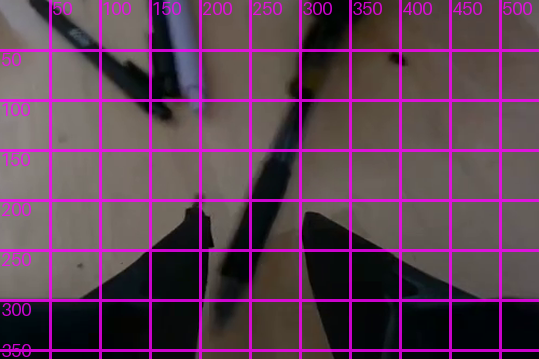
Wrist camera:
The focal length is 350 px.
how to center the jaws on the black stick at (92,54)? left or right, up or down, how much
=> left: 8.0 cm, up: 4.9 cm
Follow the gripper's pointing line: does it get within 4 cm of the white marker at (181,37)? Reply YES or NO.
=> NO
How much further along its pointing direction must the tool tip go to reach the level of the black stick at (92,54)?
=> approximately 8.9 cm
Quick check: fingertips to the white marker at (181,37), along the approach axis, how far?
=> approximately 7.7 cm
